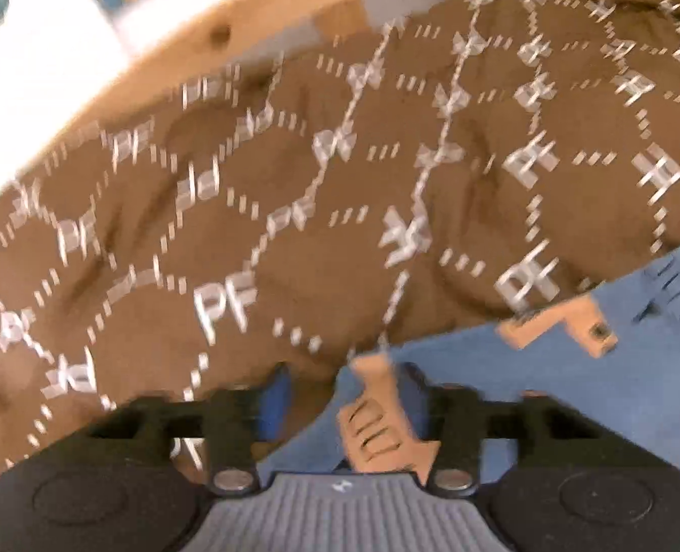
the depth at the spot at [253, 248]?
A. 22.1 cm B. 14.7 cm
A. 22.1 cm
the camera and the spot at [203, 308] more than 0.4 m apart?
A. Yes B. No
B. No
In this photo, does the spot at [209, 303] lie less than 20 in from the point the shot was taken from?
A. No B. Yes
B. Yes
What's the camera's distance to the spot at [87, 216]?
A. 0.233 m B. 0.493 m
A. 0.233 m
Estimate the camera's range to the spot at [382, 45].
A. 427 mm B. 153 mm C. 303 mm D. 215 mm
C. 303 mm
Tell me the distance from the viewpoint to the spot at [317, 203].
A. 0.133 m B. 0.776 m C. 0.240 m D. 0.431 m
C. 0.240 m
